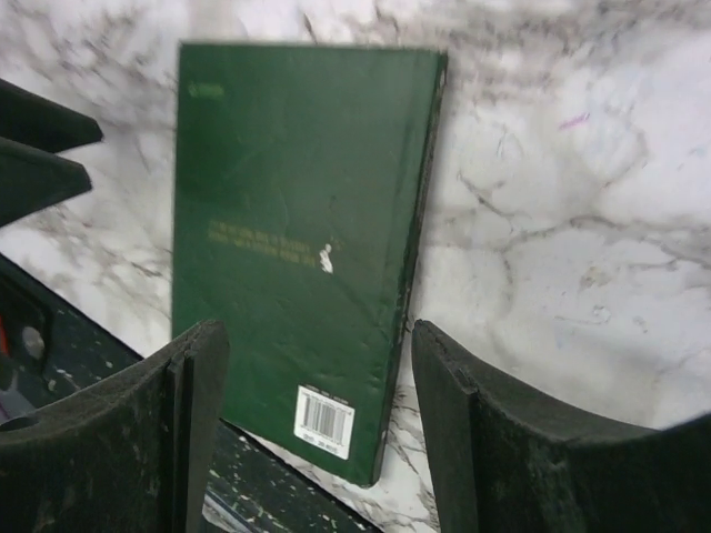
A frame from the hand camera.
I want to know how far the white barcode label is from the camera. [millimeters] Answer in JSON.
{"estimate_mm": 258}
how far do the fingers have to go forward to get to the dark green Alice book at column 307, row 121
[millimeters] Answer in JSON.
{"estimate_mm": 121}
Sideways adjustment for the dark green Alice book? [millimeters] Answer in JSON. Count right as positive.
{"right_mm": -8}
